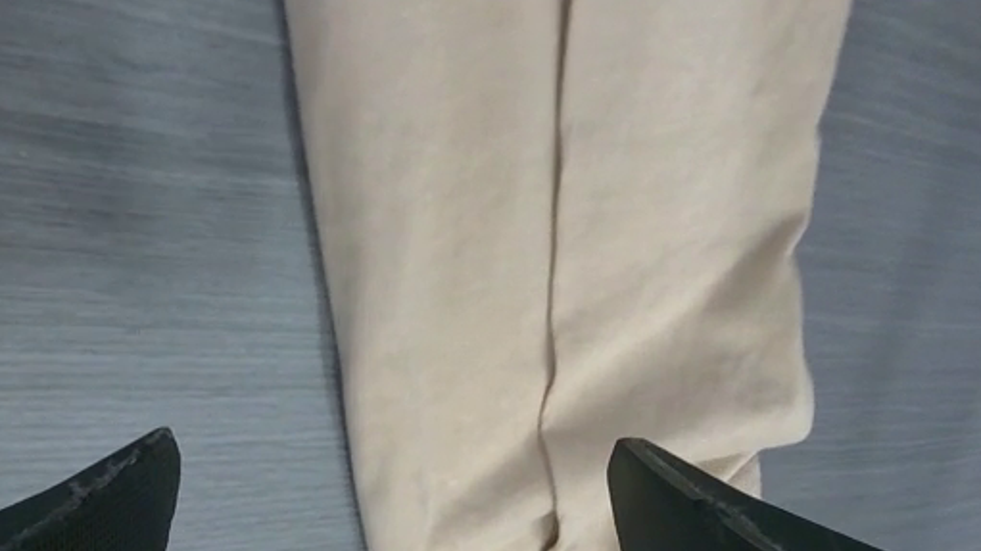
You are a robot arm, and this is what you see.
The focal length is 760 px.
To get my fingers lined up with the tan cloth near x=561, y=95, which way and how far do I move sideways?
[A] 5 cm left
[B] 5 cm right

[B]

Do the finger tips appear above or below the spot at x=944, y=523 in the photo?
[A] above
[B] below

[A]

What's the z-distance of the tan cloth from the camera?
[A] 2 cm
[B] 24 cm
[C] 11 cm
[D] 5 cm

[B]

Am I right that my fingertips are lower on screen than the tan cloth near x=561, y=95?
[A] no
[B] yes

[B]

